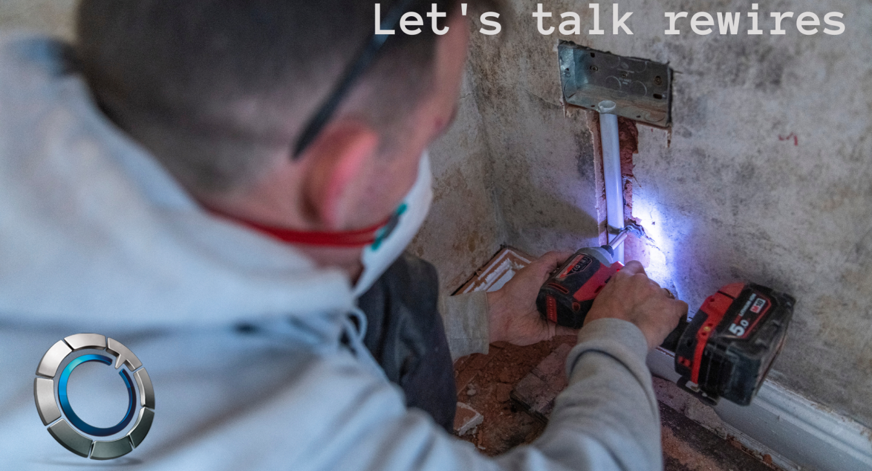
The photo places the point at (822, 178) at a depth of 54.2 centimetres.
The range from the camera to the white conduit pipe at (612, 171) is 73.2 centimetres.
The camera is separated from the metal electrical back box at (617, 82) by 65.4 centimetres.
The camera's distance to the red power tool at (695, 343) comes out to 60.8 centimetres.
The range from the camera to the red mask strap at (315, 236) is 42.3 centimetres.
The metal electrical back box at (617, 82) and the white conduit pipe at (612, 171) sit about 11.6 centimetres from each other.
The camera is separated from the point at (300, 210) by 40.5 centimetres.
